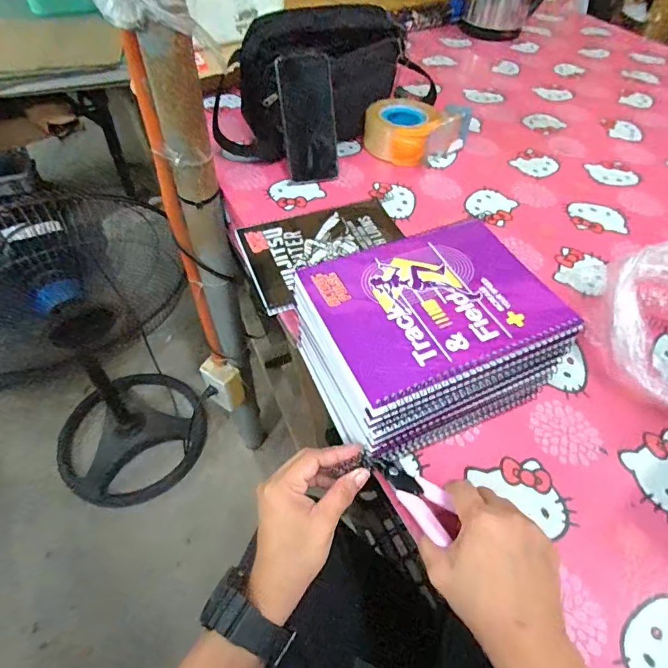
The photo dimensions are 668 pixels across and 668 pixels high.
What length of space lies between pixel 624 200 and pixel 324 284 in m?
0.568

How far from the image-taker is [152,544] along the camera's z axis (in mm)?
1144

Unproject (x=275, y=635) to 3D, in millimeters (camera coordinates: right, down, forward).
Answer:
(-40, 208, 297)

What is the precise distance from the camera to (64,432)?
1280mm

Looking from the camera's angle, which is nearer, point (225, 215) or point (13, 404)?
point (225, 215)

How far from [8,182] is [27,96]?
1.503 feet

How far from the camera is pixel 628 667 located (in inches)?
12.11

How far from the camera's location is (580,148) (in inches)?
29.69

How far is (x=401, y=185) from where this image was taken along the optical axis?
670 mm

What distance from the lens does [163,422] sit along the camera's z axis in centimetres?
125.1

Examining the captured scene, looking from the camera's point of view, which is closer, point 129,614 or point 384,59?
point 384,59

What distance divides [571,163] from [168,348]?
1276mm

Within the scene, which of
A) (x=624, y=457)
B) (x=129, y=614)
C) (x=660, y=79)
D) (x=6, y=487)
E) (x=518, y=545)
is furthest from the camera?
(x=6, y=487)

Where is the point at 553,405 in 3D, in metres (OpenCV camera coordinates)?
(0.222, 0.072, 0.436)

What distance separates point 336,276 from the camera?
37.9 cm

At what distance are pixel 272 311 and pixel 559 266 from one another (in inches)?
15.03

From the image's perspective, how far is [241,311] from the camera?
0.830m

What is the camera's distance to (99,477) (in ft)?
3.847

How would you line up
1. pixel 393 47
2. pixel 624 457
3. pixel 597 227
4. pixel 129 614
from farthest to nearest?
pixel 129 614
pixel 393 47
pixel 597 227
pixel 624 457

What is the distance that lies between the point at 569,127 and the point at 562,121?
2.0 centimetres

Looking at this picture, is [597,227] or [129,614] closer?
[597,227]

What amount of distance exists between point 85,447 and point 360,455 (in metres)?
1.177

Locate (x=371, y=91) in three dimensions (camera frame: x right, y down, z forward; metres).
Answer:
(0.061, -0.396, 0.704)
